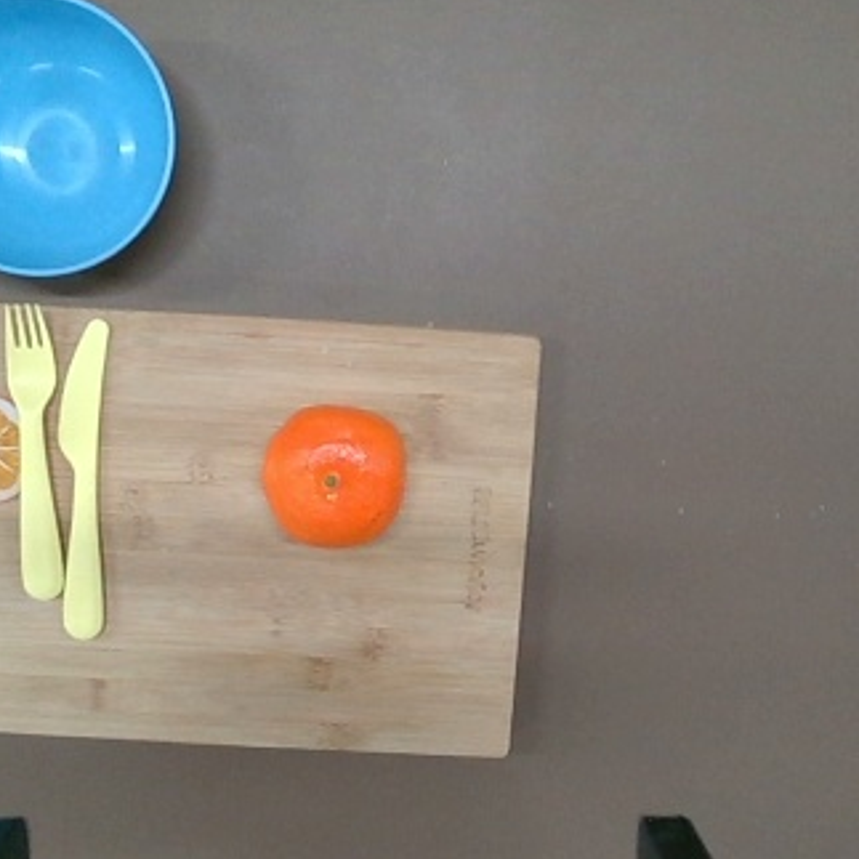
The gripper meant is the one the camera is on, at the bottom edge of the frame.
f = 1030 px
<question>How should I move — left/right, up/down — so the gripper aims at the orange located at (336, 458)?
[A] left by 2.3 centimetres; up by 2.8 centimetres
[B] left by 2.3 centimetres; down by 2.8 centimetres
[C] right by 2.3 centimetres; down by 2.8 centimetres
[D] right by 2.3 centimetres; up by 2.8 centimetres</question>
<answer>[A] left by 2.3 centimetres; up by 2.8 centimetres</answer>
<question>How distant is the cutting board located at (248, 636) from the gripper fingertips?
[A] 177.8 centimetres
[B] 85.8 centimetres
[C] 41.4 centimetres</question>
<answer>[C] 41.4 centimetres</answer>
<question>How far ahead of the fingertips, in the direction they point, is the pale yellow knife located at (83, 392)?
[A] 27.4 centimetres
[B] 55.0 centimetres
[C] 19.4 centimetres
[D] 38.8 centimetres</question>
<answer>[D] 38.8 centimetres</answer>
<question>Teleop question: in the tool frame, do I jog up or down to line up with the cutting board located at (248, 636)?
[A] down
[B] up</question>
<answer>[A] down</answer>
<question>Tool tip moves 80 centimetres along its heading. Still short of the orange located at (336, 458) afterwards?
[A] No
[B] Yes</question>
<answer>[A] No</answer>
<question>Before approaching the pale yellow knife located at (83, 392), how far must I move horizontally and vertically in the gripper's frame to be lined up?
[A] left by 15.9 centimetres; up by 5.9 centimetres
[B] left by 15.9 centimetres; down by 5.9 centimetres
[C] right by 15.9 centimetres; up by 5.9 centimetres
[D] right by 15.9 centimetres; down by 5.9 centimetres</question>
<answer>[A] left by 15.9 centimetres; up by 5.9 centimetres</answer>
